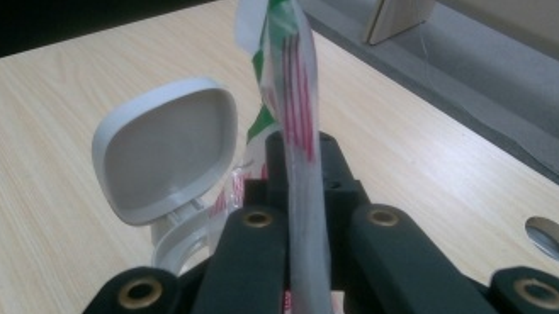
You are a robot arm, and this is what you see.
### The white lid at (163, 138) — how wide is it in reality?
[a] 7.5 centimeters
[b] 13.3 centimeters
[a] 7.5 centimeters

